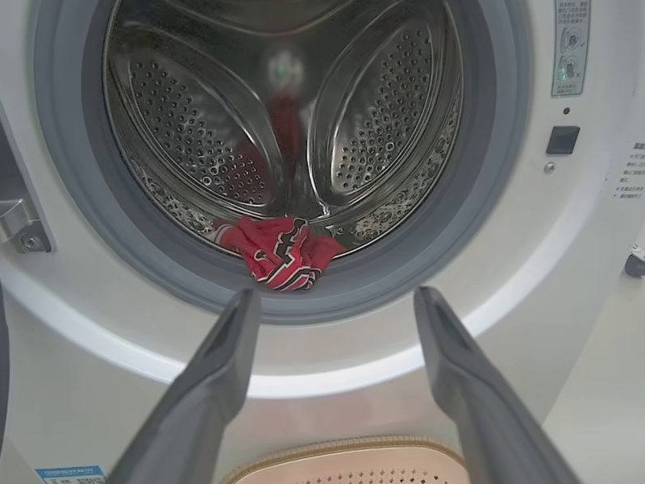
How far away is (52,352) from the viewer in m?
0.302

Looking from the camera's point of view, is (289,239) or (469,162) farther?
(289,239)

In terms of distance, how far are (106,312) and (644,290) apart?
105.6 centimetres

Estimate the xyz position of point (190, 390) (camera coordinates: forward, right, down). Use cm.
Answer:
(7.6, -2.5, 2.8)

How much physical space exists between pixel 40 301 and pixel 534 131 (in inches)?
14.72

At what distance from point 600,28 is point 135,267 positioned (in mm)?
350

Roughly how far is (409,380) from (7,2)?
39.1 centimetres

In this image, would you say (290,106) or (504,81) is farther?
(290,106)

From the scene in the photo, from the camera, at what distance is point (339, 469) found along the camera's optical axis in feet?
1.329

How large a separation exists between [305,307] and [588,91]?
0.260 m

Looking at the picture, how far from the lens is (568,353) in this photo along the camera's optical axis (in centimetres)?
37.9

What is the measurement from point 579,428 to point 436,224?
479 millimetres

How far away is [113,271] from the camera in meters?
0.294

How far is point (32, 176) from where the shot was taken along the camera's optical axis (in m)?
0.250

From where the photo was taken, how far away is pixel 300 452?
1.295ft

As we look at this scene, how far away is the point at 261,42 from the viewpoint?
502mm

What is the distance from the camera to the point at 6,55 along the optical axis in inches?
8.31

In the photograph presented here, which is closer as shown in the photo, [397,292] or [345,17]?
[397,292]

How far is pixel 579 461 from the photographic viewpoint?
0.531 meters

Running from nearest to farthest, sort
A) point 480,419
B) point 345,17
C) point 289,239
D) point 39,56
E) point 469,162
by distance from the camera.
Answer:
point 480,419 < point 39,56 < point 469,162 < point 289,239 < point 345,17

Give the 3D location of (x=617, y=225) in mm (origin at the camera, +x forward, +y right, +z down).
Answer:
(301, 230, -12)

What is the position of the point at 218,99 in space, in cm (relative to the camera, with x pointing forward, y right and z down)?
(55.6, -14.8, -20.1)

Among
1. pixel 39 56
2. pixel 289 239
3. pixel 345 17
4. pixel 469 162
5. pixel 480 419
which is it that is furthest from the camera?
pixel 345 17
